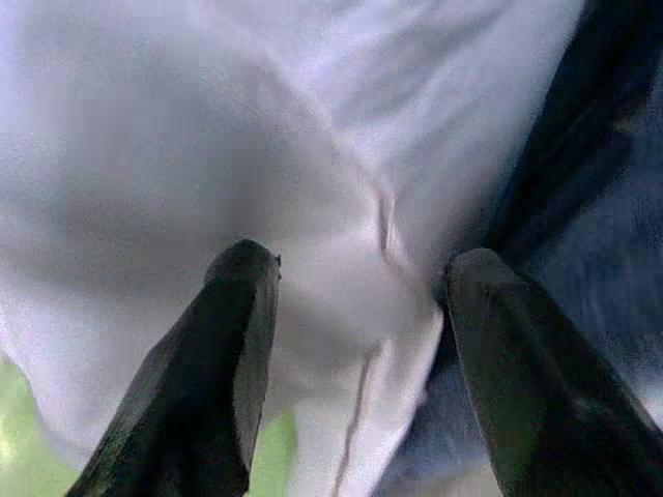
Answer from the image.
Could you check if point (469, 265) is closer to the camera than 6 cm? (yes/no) no
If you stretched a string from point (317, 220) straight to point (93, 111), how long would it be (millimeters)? About 55 mm apart.
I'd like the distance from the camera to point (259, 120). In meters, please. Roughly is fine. 0.09 m, roughly.
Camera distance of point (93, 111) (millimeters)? Point (93, 111) sits about 80 mm away.
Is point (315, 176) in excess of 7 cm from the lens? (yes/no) yes
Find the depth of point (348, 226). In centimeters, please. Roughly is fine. It's about 12 cm away.
